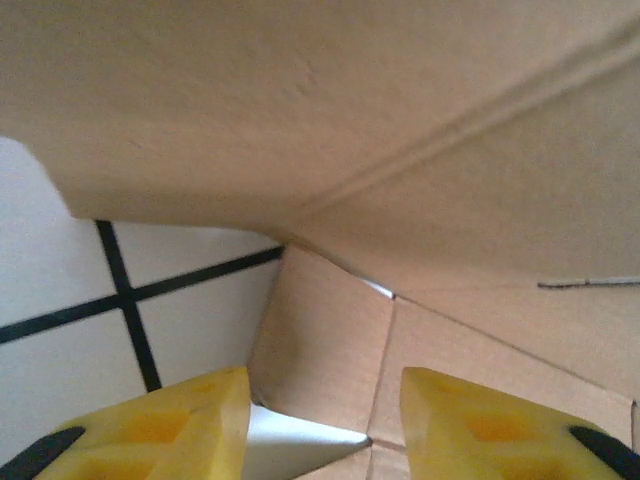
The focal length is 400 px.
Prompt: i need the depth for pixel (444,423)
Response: About 2.6 inches.

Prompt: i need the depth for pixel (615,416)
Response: About 7.3 inches.

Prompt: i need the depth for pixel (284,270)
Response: About 4.9 inches.

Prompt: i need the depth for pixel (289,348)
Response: About 4.7 inches.

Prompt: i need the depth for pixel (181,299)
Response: About 4.3 inches.

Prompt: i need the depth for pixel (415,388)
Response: About 3.2 inches.

